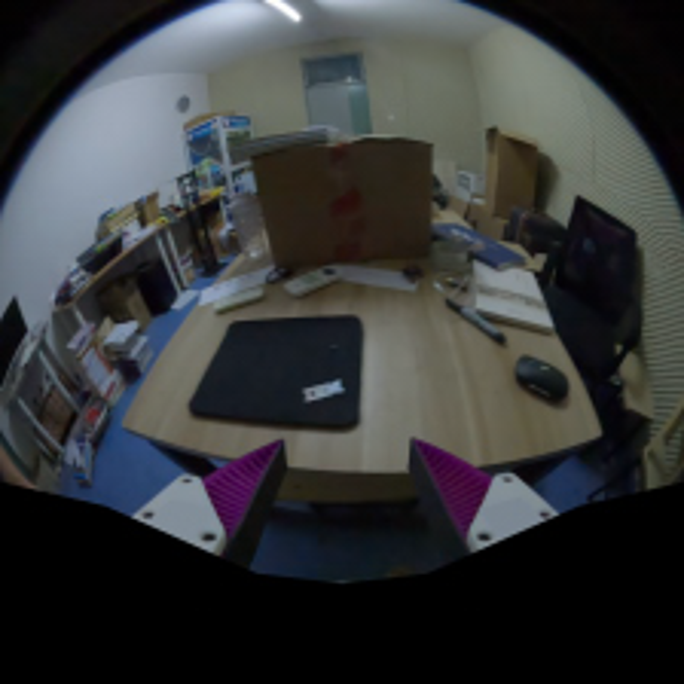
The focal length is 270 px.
From where this photo was taken, how far away is the wooden table at (429, 398), in centimetres?
Roughly 34.2 centimeters.

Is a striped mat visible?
No.

How far off is the black mouse mat from whoever took this picture, in centimetres?
It's about 39.9 centimeters away.

What distance is the dark computer mouse from the camera at, in centimetres?
Approximately 30.4 centimeters.

Find a large cardboard box and give the pixel.
(343, 200)

